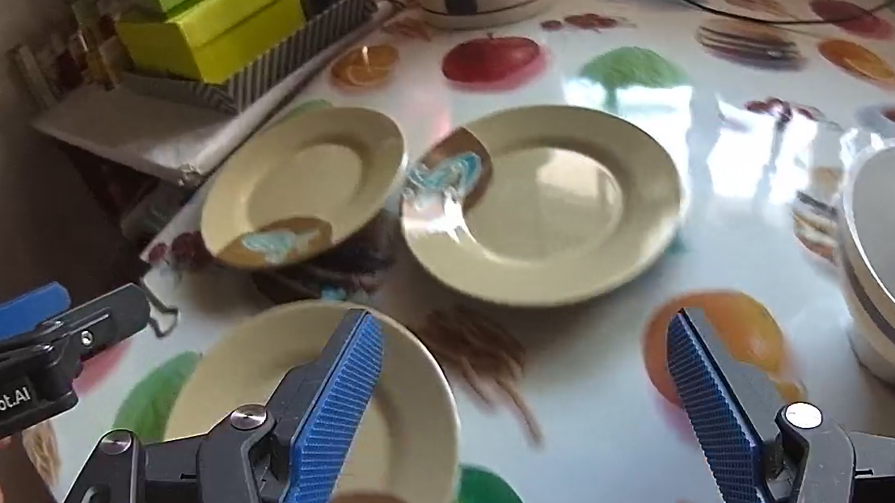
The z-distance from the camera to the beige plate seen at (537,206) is 0.263 metres.
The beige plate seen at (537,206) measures 0.145 metres across.
